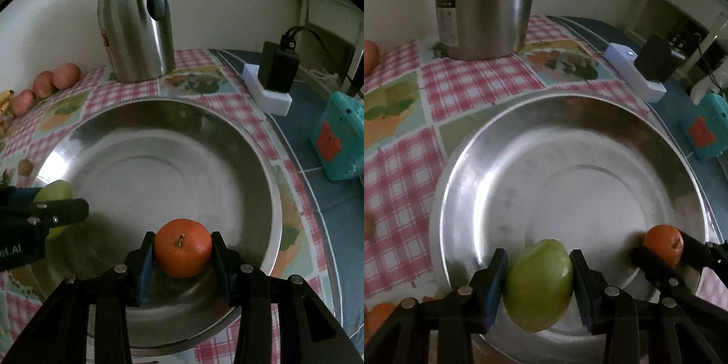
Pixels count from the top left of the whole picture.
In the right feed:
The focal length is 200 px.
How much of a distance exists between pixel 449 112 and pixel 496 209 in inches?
4.27

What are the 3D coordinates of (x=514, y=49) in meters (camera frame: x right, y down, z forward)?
(-0.040, -0.182, 0.219)

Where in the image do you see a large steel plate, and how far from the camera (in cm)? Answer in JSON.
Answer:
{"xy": [482, 157], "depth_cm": 13.3}

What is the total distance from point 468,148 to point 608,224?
12.4cm

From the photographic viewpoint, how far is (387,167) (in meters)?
0.132

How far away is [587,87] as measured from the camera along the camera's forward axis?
0.217 m

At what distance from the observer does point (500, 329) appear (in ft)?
0.303

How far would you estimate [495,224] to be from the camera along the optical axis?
0.440ft

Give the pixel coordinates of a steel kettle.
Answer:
(482, 17)

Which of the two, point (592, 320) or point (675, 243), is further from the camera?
point (675, 243)

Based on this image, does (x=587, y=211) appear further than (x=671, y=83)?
No

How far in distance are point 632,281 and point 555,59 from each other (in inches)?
10.72

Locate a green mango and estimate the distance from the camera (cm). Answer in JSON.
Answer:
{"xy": [537, 289], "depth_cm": 8.2}

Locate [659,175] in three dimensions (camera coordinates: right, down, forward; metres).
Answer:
(0.117, -0.009, 0.177)

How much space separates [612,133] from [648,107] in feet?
0.368

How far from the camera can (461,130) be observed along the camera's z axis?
6.29 inches

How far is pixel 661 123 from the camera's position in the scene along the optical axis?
22.9 cm

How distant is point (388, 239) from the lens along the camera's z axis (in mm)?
112

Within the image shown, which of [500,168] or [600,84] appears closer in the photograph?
[500,168]

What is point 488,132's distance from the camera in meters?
0.132
